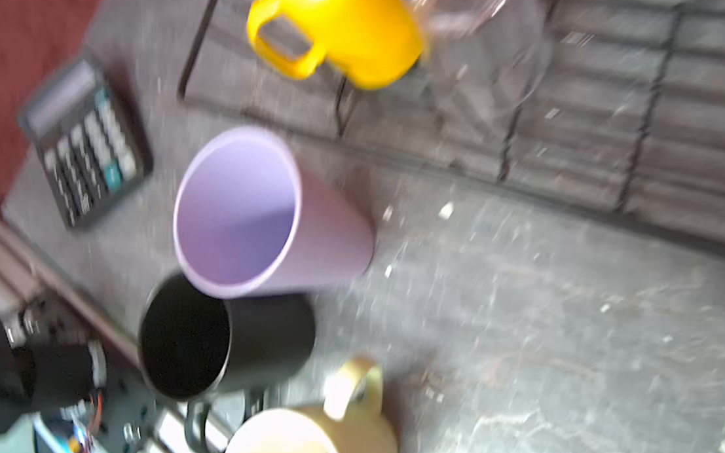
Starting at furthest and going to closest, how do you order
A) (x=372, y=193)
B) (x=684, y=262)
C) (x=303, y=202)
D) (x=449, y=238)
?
(x=372, y=193) → (x=449, y=238) → (x=684, y=262) → (x=303, y=202)

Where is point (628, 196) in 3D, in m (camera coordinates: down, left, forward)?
(-0.019, -0.178, 0.280)

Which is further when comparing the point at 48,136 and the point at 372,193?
the point at 48,136

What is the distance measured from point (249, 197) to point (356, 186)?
0.097 meters

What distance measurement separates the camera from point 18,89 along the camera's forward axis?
1.967 ft

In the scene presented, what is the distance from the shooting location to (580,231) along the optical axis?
28.9 centimetres

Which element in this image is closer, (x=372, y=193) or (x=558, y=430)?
(x=558, y=430)

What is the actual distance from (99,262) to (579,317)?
1.527ft

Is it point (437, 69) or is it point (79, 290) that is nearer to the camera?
point (437, 69)

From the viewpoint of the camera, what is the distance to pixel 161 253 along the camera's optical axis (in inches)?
17.74

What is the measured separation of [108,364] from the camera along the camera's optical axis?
1.451 ft

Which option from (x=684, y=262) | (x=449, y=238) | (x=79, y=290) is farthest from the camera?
(x=79, y=290)

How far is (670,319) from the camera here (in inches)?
10.14

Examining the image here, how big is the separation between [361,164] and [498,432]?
0.218 meters

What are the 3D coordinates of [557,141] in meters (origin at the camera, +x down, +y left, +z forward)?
(-0.057, -0.141, 0.306)

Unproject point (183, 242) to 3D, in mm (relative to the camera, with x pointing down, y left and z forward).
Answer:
(9, 104, 269)

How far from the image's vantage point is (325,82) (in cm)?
40.2

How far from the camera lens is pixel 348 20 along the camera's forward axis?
27.9 cm

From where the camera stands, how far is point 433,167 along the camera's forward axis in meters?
0.344

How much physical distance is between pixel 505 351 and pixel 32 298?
0.494 m

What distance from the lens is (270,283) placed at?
0.244 m

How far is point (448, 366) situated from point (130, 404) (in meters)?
0.299

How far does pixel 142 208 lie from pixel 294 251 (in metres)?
0.301
